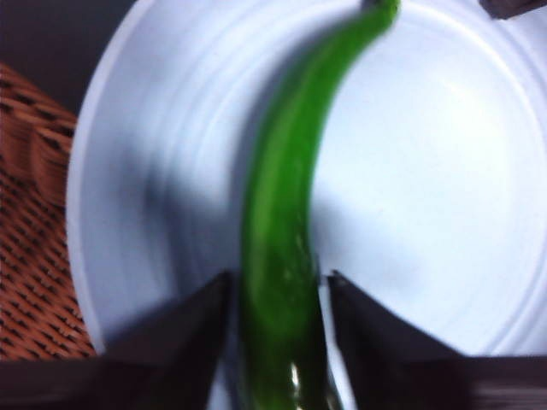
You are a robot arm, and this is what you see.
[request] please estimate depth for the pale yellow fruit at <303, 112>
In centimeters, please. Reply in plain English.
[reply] I can't tell, because I don't see any pale yellow fruit.
[request] Estimate the distance from the camera to the spot at pixel <215, 332>. In centimeters, please. Reply in plain English.
[reply] Relative to the camera, the spot at pixel <215, 332> sits at a depth of 11.1cm.
[request] how far the spot at pixel <34, 41> from the spot at pixel <9, 19>
In centimeters, please. Reply in plain English.
[reply] The 3D distance between the spot at pixel <34, 41> and the spot at pixel <9, 19> comes to 1.9cm.
[request] Locate a plate with one point.
[reply] <428, 213>
[request] Point to the pepper.
[reply] <282, 248>
